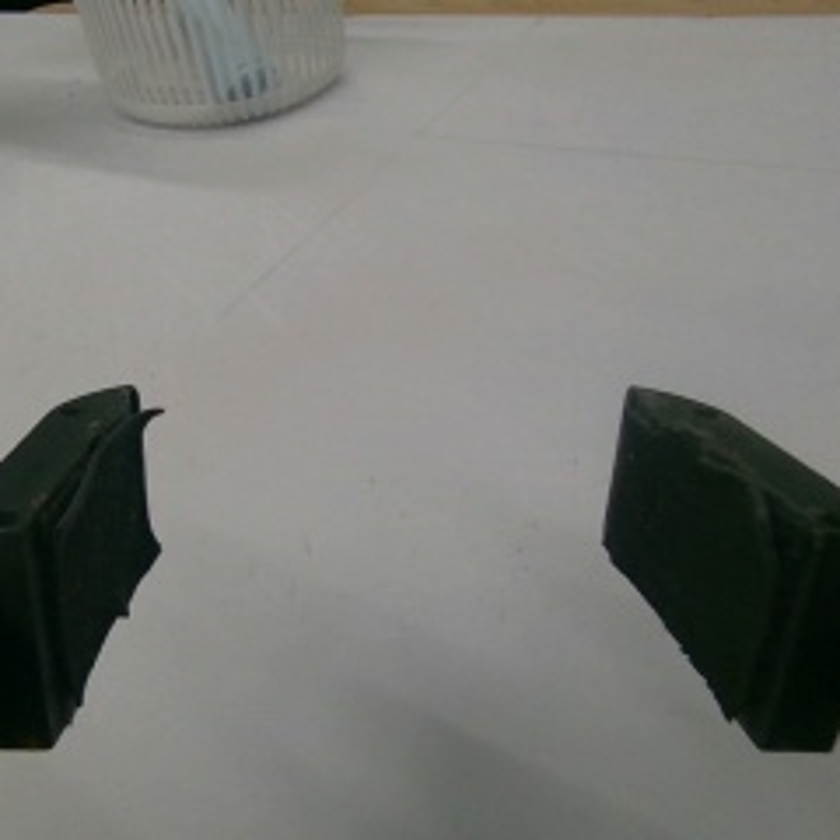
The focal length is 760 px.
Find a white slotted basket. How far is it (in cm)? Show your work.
Pixel: (208, 61)
Opposite edges: (96, 63), (341, 63)
Size in pixels = 341 - 96 = 245 px
Actual size ≈ 11.5 cm
Distance from the camera = focal length * actual size / size in pixels = 760 * 11.5 / 245 = 35.7 cm
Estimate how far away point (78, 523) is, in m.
0.077
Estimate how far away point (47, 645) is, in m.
0.073
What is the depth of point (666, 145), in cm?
27.5
